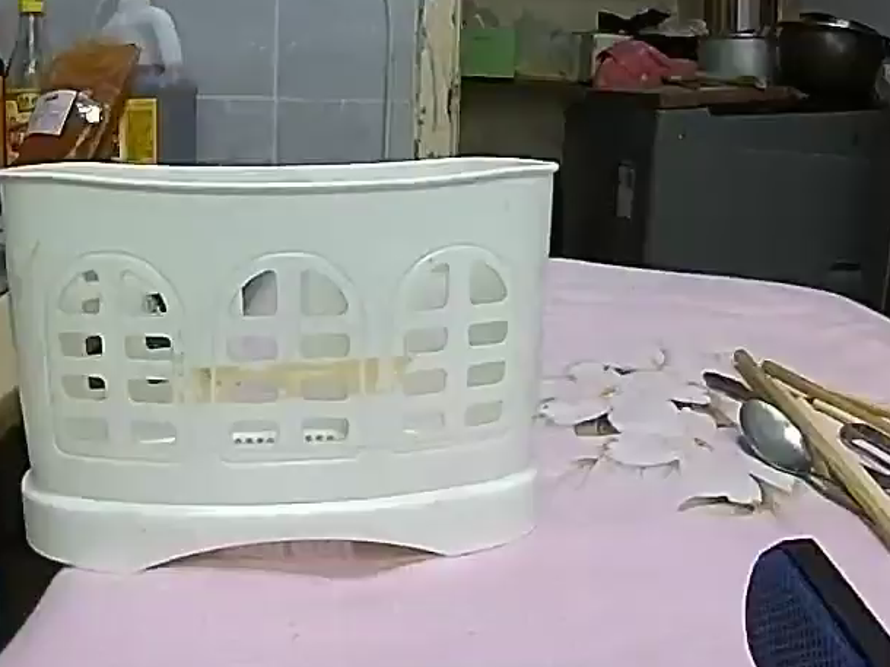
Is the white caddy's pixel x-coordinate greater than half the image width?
no
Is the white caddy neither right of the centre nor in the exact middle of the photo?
yes
